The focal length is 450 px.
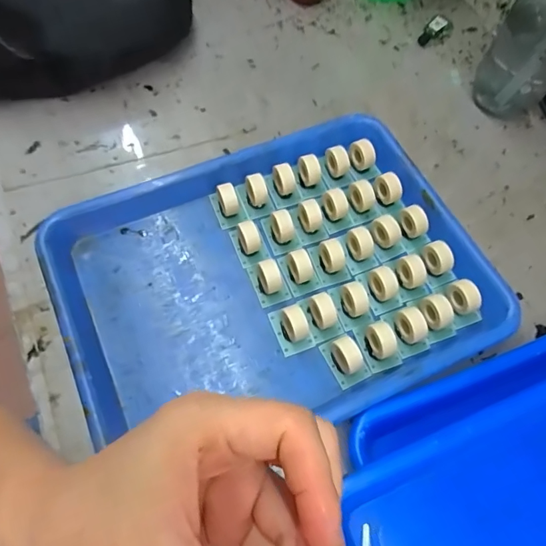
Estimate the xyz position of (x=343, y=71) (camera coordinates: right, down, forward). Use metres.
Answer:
(0.079, -0.224, 0.502)

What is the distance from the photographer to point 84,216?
378 millimetres

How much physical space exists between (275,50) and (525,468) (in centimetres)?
46.3

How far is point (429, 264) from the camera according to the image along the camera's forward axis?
38.8cm

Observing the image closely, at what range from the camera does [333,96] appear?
486 millimetres

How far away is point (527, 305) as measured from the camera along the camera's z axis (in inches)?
15.43

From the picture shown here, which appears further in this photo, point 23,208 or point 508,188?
point 508,188

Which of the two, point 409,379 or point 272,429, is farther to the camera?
point 409,379

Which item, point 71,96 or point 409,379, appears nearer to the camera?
point 409,379

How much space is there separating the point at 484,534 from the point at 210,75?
0.474 meters

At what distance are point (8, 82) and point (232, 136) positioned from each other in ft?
0.731

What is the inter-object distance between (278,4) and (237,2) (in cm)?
5.0

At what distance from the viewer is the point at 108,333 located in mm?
357

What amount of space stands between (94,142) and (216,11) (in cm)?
23.5

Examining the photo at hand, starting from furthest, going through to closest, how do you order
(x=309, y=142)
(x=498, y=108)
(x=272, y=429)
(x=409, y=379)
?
(x=498, y=108) → (x=309, y=142) → (x=409, y=379) → (x=272, y=429)

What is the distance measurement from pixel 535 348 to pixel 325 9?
0.452m

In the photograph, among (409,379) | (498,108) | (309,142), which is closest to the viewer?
(409,379)

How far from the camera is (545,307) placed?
39.3 cm

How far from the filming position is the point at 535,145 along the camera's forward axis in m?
0.471

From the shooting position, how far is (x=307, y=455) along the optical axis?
0.138 m

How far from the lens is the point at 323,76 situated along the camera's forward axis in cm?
49.6

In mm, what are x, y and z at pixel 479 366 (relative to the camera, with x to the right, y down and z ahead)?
(154, 70, 337)

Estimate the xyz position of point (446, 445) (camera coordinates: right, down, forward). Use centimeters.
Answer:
(10.8, 10.8, 28.1)
